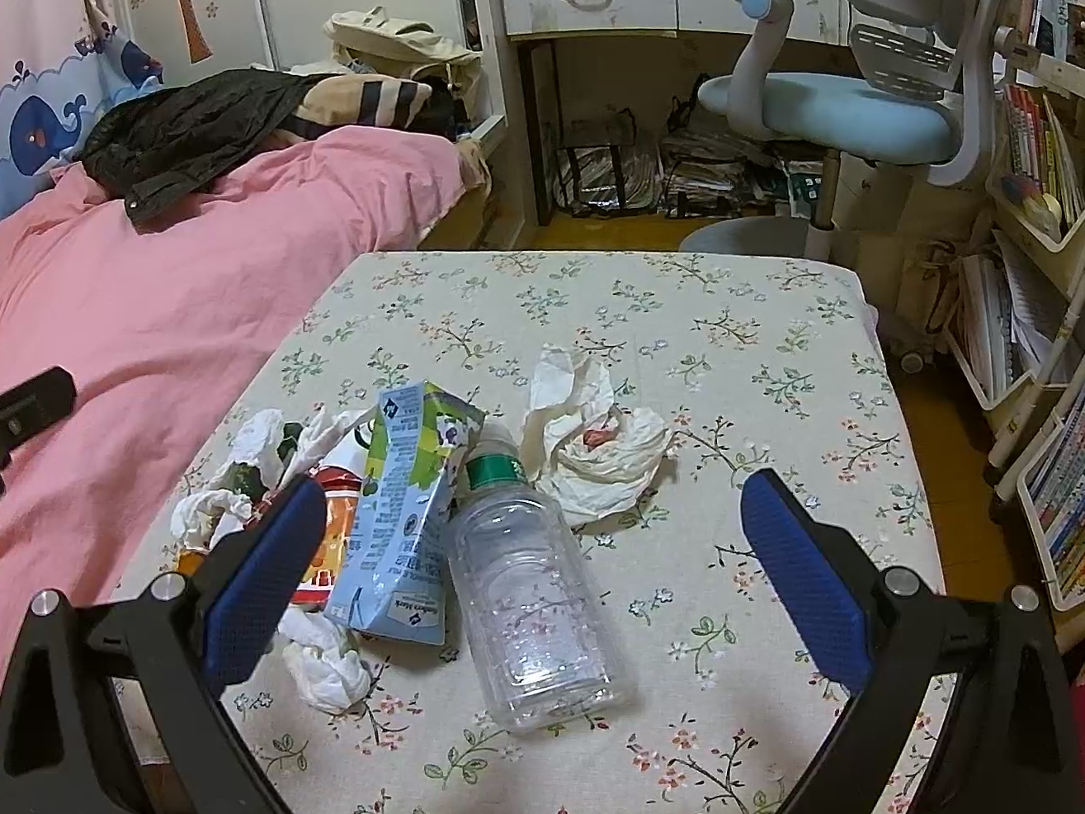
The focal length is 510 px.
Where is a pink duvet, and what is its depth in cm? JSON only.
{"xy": [162, 324], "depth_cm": 38.1}
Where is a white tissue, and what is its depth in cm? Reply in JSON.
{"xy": [571, 392], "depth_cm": 28.6}
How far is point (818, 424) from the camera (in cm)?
29.6
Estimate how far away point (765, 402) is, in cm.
31.9
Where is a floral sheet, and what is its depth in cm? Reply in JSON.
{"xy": [759, 354], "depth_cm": 35.7}
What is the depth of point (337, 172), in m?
0.657
